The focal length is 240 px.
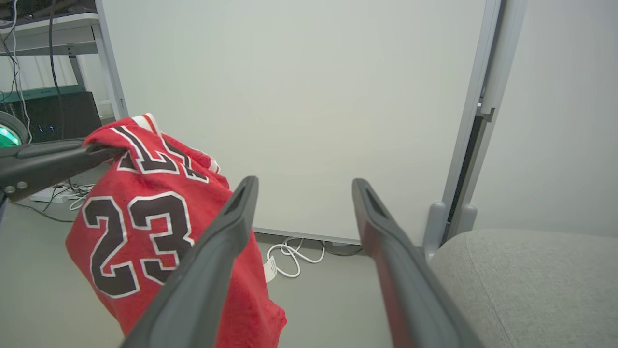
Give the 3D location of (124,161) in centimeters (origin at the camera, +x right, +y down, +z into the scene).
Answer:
(-12.0, -0.8, 15.3)

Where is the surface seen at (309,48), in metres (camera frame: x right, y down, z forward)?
(0.008, -0.300, 0.558)

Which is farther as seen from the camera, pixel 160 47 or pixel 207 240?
pixel 160 47

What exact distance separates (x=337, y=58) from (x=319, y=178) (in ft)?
1.054

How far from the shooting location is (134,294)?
0.154 metres

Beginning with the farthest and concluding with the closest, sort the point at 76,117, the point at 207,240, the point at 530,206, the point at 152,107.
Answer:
the point at 76,117 > the point at 152,107 > the point at 530,206 > the point at 207,240

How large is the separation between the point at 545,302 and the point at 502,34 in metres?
0.520

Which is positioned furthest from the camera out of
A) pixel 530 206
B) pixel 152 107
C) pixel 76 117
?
pixel 76 117

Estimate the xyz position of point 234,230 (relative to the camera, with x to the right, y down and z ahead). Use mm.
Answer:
(-24, 20, 80)

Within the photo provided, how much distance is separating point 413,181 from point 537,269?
0.374 m

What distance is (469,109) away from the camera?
54.5 cm

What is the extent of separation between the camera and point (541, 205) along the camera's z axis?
1.949ft

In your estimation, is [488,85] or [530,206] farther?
[530,206]

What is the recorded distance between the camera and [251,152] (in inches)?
27.75

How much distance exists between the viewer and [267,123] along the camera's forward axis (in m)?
0.657

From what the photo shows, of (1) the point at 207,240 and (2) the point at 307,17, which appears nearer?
(1) the point at 207,240

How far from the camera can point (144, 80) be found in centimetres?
67.8

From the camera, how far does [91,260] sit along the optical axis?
0.493ft

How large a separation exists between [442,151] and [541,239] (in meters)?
0.301

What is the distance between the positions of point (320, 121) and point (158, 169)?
0.507 meters

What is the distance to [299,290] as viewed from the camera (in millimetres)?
681

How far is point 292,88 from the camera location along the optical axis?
60.6 centimetres

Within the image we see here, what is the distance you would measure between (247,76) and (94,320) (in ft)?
2.469
